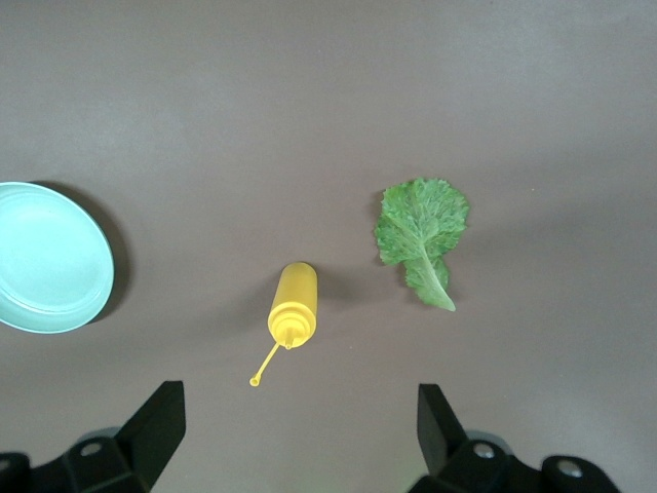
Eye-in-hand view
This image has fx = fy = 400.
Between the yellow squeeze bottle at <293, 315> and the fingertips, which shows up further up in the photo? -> the yellow squeeze bottle at <293, 315>
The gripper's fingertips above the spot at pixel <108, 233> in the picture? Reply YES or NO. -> NO
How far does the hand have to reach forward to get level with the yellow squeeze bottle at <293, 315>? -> approx. 21.7 centimetres
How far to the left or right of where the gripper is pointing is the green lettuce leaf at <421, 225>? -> right 12.4 centimetres
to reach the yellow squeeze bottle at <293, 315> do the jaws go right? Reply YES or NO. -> NO
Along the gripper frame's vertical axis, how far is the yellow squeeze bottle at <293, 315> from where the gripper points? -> down 3.0 centimetres
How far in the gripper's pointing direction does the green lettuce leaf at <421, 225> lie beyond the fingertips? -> approx. 32.7 centimetres
